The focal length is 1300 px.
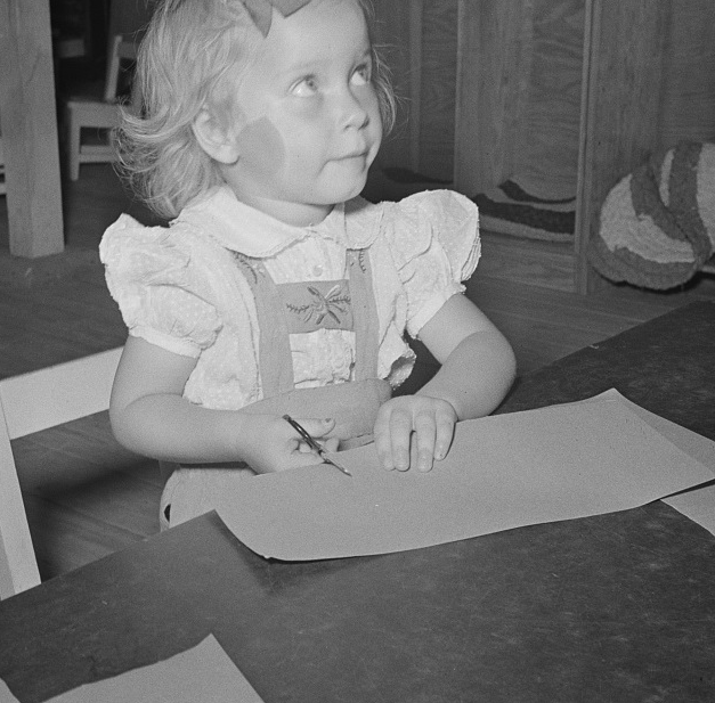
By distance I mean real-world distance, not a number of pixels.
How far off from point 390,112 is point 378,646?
85 cm

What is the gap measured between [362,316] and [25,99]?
10.6 feet

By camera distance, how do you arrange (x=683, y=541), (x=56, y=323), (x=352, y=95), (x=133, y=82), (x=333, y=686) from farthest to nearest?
(x=56, y=323), (x=133, y=82), (x=352, y=95), (x=683, y=541), (x=333, y=686)

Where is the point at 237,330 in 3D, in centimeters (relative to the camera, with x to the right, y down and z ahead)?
(-13, -2, 137)

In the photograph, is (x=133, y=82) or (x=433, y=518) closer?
(x=433, y=518)

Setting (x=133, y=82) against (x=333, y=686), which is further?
(x=133, y=82)

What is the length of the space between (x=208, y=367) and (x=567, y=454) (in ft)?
1.41

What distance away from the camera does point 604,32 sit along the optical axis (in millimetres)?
4014

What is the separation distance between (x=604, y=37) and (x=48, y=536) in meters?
2.41

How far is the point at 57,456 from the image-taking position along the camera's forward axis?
2972mm

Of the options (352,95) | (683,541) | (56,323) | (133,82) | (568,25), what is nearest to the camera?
(683,541)

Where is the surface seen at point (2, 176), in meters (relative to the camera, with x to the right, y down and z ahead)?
(-1.65, -0.82, 5.98)

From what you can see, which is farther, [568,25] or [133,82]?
[568,25]

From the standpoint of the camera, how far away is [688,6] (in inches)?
167

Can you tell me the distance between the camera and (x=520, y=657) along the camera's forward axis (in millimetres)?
813

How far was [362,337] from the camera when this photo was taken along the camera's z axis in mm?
1447

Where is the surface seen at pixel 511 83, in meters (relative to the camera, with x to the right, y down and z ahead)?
(0.57, -0.99, 4.80)

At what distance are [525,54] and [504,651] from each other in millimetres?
4185

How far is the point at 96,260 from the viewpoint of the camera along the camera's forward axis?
4599 millimetres

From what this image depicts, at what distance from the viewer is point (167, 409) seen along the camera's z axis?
1.23m

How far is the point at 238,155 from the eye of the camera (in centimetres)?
131

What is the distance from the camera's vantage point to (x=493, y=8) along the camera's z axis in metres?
4.77

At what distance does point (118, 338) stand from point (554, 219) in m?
1.60
